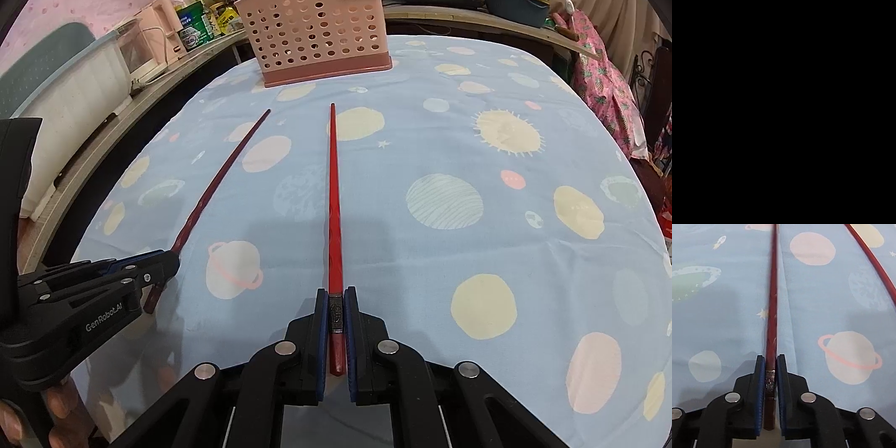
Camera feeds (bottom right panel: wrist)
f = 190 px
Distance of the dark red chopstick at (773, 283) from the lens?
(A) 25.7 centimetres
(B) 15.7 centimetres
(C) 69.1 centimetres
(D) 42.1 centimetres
(B)
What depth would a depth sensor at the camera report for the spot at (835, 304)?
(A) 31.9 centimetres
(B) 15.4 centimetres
(B)
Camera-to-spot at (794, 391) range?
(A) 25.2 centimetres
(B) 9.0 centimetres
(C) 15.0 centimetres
(B)
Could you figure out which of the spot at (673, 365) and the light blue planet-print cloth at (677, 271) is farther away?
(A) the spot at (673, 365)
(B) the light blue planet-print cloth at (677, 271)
(B)
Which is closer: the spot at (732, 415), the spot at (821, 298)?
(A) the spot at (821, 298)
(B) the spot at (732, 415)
(B)
